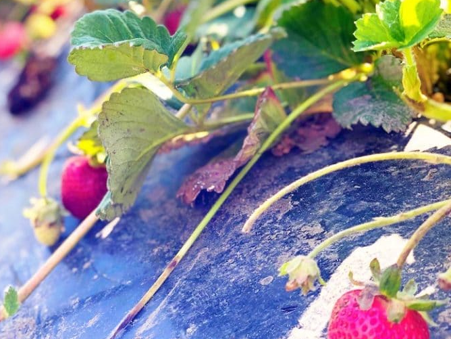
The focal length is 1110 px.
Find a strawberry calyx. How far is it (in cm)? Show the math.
Pixel: (394, 294)
Edges: (350, 274), (431, 310)
Size in pixels = √((431 − 350)² + (310 − 274)²) = 89 px
Physical size ≈ 3.2 cm
Distance from the camera = focal length × physical size / size in pixels = 1110 × 3.2 / 89 = 39.9 cm
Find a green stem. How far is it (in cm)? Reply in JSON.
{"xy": [219, 203], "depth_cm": 50.9}
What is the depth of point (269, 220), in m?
0.491
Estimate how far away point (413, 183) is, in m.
0.478
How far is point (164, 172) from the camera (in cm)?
58.1
